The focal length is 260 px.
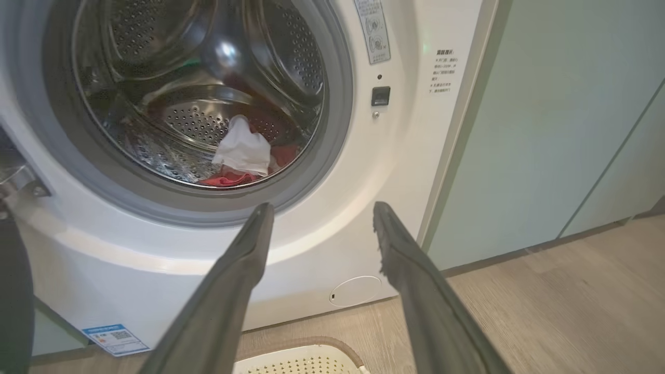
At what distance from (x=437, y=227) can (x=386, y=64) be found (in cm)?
31.1

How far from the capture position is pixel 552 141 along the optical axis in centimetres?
41.1

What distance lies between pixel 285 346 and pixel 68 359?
52.5 cm

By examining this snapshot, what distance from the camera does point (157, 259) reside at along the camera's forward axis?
360 mm

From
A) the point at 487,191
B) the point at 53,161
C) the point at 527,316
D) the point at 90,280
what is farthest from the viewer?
the point at 527,316

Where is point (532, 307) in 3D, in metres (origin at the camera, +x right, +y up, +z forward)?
(0.472, -0.303, 0.576)

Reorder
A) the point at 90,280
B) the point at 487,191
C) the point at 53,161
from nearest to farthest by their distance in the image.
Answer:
1. the point at 53,161
2. the point at 90,280
3. the point at 487,191

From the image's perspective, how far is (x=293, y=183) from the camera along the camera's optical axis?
349 millimetres

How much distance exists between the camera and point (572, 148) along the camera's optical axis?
0.439m

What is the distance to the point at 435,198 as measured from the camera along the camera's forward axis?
0.425 meters

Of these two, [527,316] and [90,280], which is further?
[527,316]

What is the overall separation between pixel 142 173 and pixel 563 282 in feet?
3.101

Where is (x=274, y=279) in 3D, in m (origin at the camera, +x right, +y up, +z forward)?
(-0.097, -0.171, 0.432)

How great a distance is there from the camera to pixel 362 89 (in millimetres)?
290

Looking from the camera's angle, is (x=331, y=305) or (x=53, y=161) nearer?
(x=53, y=161)

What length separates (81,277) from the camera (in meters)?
0.335

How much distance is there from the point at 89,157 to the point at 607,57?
0.684 meters

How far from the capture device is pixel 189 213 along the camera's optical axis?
1.120 ft

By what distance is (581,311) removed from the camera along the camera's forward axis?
0.561 metres

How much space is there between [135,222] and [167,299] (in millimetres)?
162

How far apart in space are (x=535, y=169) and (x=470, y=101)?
0.233 m

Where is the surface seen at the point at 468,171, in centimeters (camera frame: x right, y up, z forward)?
(21.4, 1.2, 39.7)

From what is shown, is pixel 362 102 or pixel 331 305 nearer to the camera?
pixel 362 102
